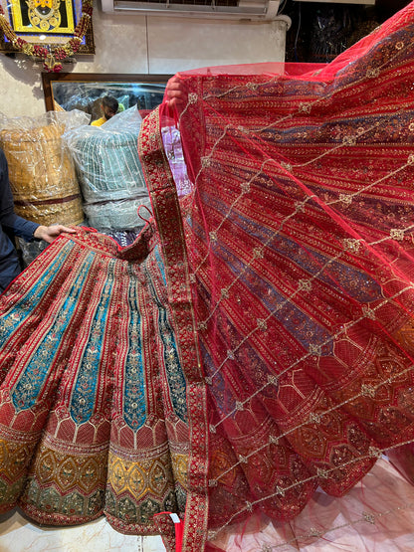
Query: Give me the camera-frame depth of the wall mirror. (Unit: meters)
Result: The camera is 2.73 metres from the wall mirror.
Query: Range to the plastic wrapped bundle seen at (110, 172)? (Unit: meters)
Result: 2.57 metres.
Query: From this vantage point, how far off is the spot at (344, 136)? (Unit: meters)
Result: I'd estimate 1.50 metres.
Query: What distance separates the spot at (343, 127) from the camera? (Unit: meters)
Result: It's roughly 1.49 metres from the lens.
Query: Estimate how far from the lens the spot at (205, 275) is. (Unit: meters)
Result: About 1.74 metres.
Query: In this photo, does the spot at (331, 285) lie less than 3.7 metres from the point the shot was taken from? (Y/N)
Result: Y
